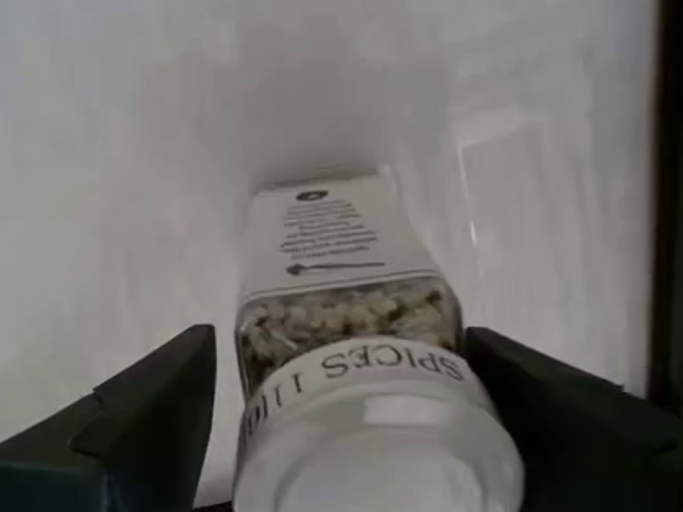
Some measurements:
Taking the spot at (362, 81) as the reference, the spot at (611, 292) is farther away by 48 mm.
The spot at (229, 104) sits 158 mm from the camera.
From the spot at (229, 104) to the spot at (316, 118) it is 27 mm.
The actual distance between the spot at (465, 28) and the spot at (504, 122) is close to 32 mm.
Seen from the camera, the spot at (504, 122) lies at a depth of 171 mm.
The spot at (434, 146) appears at a camera distance of 172 mm.
The spot at (434, 146) and the spot at (611, 292) are 93 mm apart.
